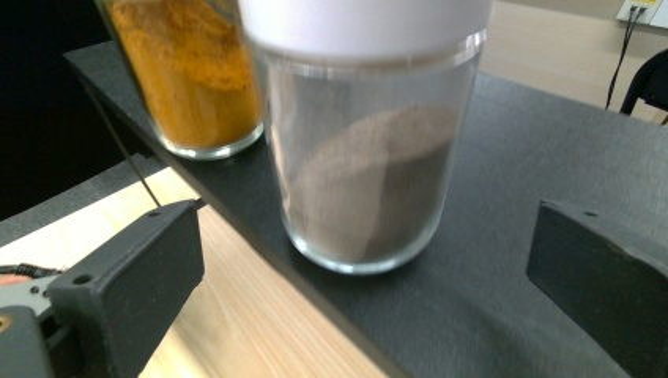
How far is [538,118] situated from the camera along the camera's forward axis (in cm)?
20.5

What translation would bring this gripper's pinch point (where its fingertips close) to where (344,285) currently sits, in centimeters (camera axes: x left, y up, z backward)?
(0.5, -3.0, -1.7)

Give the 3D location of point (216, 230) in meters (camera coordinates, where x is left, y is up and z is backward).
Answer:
(0.133, -0.048, -0.390)

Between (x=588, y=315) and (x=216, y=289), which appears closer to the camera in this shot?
(x=588, y=315)

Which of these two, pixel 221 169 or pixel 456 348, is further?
pixel 221 169

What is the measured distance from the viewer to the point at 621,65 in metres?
1.240

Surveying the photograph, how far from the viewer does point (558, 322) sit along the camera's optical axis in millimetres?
115

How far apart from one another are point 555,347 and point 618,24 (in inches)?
60.41

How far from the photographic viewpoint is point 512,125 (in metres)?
0.202

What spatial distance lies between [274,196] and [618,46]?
1560mm

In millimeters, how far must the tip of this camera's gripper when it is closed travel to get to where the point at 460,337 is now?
54

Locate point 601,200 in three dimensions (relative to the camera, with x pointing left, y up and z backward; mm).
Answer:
(-121, -6, -153)

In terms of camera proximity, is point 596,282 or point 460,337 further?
point 460,337

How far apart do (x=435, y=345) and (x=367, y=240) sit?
40 mm

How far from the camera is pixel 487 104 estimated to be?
219mm

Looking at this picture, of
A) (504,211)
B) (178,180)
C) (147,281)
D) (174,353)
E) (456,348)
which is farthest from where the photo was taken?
(178,180)

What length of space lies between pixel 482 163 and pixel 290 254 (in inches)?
4.33

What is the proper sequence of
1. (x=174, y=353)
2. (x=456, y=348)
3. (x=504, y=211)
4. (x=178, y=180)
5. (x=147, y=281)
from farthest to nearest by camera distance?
(x=178, y=180) > (x=174, y=353) > (x=504, y=211) > (x=456, y=348) > (x=147, y=281)

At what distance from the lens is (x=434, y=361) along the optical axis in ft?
0.353

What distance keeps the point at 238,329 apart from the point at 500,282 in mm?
247

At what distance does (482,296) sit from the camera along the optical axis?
12.3cm

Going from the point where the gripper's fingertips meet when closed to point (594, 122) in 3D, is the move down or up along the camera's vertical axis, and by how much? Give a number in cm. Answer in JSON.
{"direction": "up", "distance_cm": 4.6}

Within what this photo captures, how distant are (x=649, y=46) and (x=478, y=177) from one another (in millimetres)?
1464

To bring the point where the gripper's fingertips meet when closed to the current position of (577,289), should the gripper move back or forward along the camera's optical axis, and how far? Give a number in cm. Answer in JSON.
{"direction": "back", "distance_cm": 3.5}

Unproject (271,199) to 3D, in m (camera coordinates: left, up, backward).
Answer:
(0.030, -0.005, -0.167)

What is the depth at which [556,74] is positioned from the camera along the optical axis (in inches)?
55.38

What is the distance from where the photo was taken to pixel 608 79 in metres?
1.289
